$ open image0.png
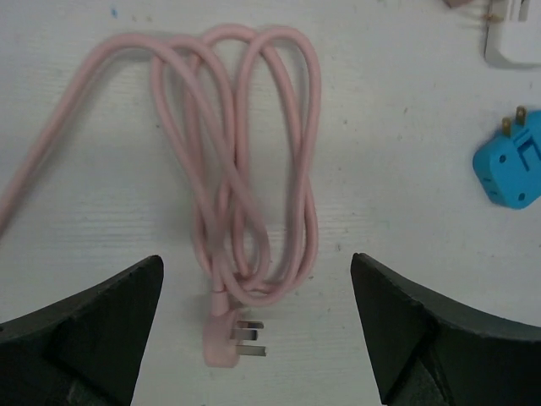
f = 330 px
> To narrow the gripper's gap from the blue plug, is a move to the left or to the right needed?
right
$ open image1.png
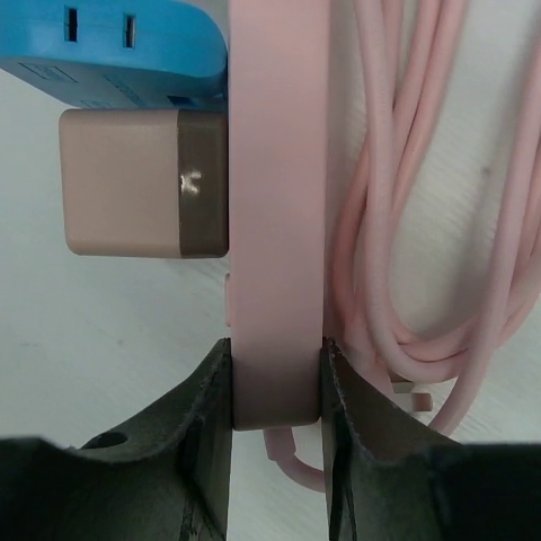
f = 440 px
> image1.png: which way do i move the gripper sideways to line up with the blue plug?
left
